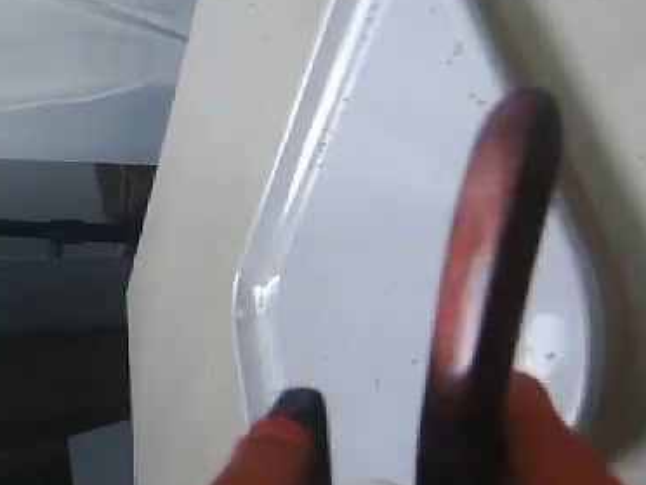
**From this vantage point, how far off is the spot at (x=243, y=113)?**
Around 46.7 centimeters

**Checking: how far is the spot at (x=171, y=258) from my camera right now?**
Around 68.0 centimeters

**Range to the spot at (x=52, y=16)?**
Around 76.3 centimeters

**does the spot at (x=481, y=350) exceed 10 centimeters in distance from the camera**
No

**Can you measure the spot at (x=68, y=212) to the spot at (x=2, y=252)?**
Around 51.1 centimeters

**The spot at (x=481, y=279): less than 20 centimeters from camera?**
Yes

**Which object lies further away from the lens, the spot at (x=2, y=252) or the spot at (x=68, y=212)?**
The spot at (x=2, y=252)

